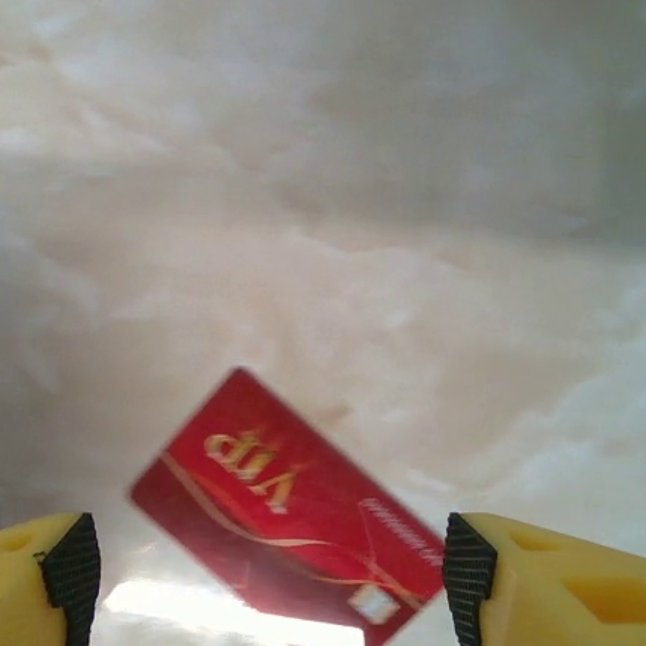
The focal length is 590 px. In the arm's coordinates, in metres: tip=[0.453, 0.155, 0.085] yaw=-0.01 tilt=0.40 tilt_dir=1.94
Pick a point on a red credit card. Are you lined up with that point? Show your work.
Red credit card: at (323, 556)
Where the gripper would land: (311, 424)
Error right in the image ≈ 0.003 m
Error up in the image ≈ -0.040 m
Image right, in the arm's axes = (cos(yaw), sin(yaw)) = (cos(-0.01), sin(-0.01)) = (1.000, -0.010)
Image up, in the arm's axes = (-sin(yaw), cos(yaw)) = (0.010, 1.000)
Move = error right × image right + error up × image up = 0.003 × (1.000, -0.010) + (-0.040) × (0.010, 1.000) = (0.003, -0.040) m
Target = tip + move = (0.453, 0.155) + (0.003, -0.040) = (0.456, 0.115) m
Length of the move = √(0.003² + (-0.040)²) = 0.040 m
Lined up (within 0.02 m)? 0.040 ≥ 0.02, so no
